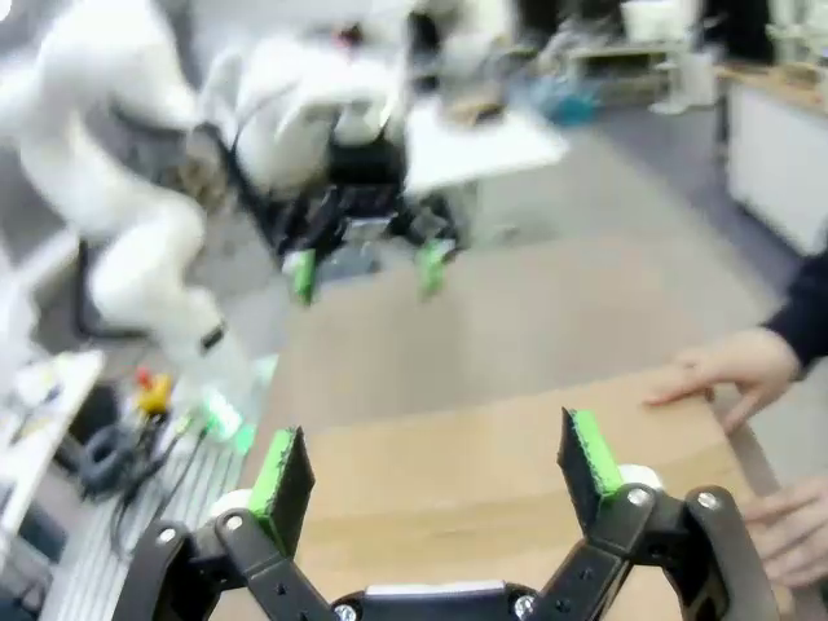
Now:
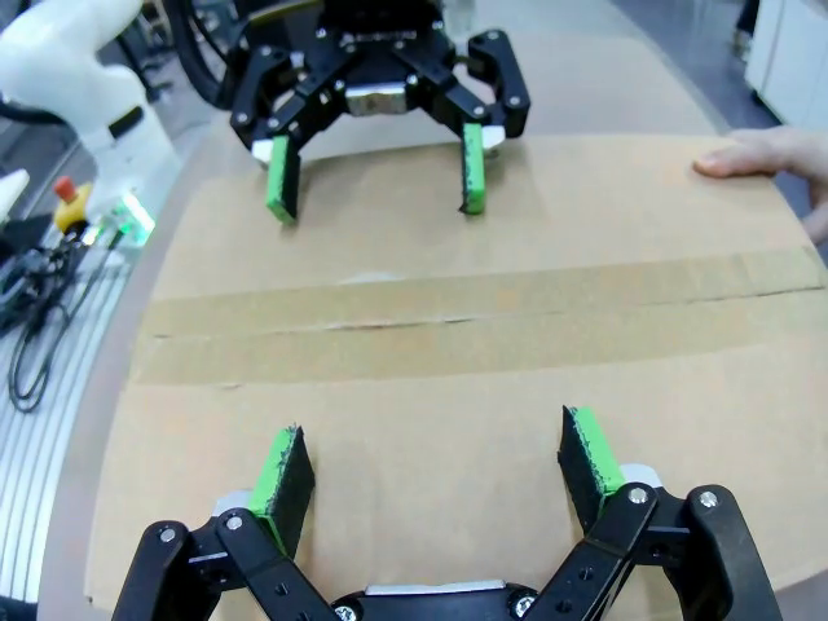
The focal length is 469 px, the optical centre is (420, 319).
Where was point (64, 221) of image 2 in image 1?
[148, 406]
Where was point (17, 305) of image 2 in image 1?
[112, 475]
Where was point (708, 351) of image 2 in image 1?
hidden
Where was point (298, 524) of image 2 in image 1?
on the gripper
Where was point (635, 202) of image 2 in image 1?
hidden
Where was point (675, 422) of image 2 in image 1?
hidden
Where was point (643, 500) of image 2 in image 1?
on the gripper
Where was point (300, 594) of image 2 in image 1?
on the gripper
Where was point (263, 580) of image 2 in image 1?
on the gripper
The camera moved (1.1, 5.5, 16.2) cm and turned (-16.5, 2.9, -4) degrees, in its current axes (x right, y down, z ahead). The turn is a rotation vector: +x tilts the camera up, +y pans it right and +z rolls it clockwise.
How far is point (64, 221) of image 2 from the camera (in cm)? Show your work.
Match in image 1: (148, 406)
Lens distortion: too large to triangulate
Depth by eye: about 55.0 cm
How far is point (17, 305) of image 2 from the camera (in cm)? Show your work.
Match in image 1: (112, 475)
Lens distortion: too large to triangulate
Depth by eye: about 48.1 cm
